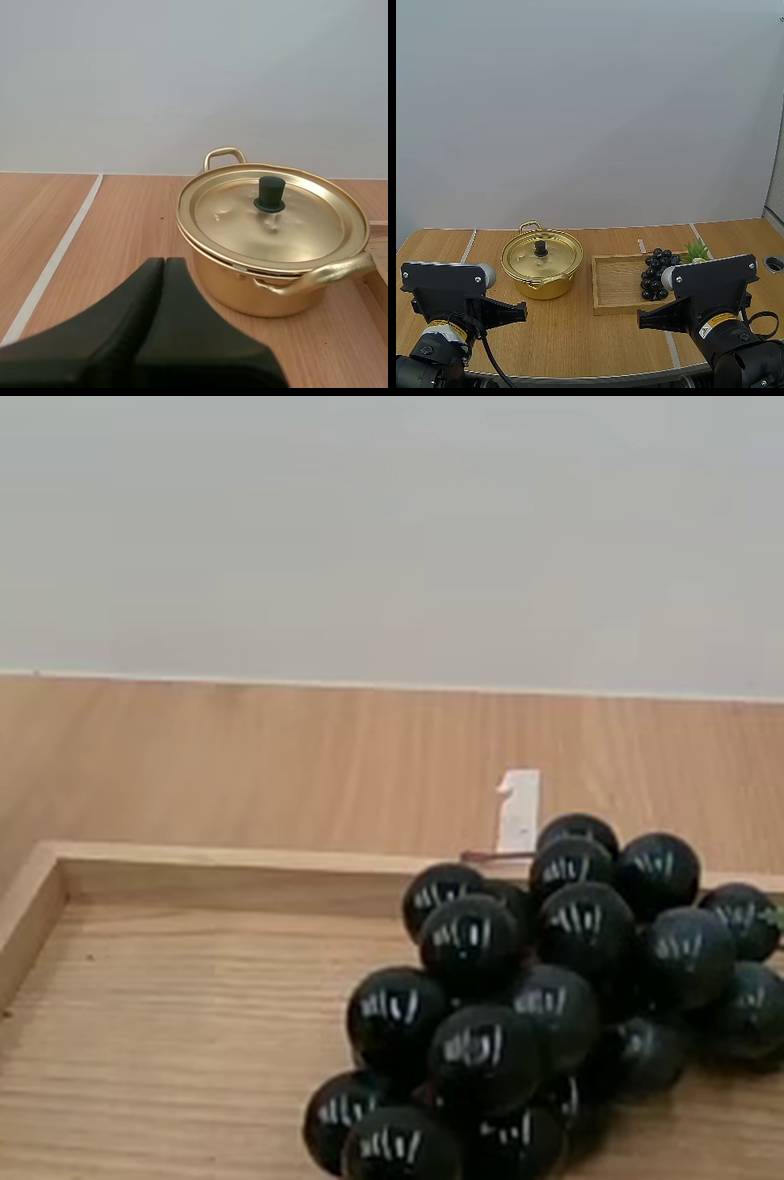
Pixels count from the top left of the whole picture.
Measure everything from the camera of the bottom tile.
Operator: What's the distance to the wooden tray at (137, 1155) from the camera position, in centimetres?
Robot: 28.0
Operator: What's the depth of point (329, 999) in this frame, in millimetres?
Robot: 323
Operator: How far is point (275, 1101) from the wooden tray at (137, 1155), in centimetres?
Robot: 3.2
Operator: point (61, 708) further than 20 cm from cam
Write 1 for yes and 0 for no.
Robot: 1
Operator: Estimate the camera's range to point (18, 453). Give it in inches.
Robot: 18.2
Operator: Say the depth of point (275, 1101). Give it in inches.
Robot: 11.5
